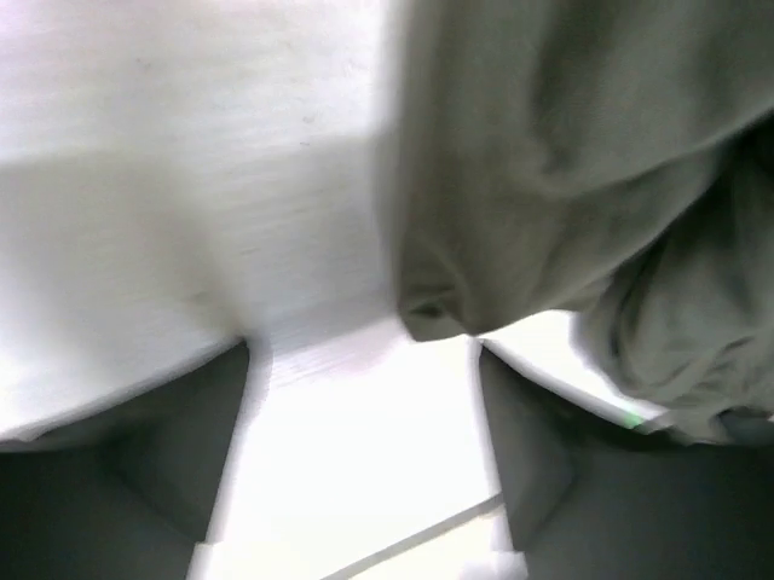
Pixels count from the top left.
By how much, and which way, is the cloth @ (584, 169) off to the side of the gripper? A rough figure will do.
=> Right by 6 cm
Depth of the cloth @ (584, 169) from the viewer? A rough figure will do.
=> 13 cm
